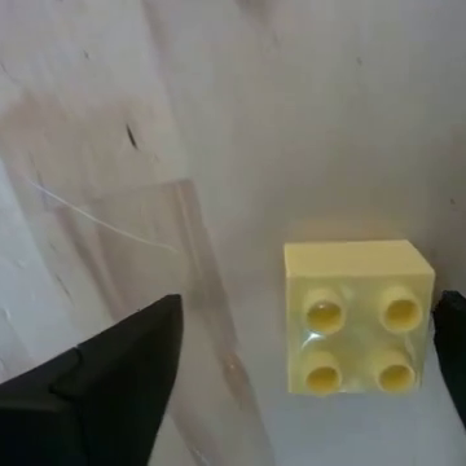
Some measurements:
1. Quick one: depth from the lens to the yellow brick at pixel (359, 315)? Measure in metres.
It's roughly 0.094 m from the lens.
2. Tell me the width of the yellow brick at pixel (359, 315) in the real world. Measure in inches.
1.3 in wide.
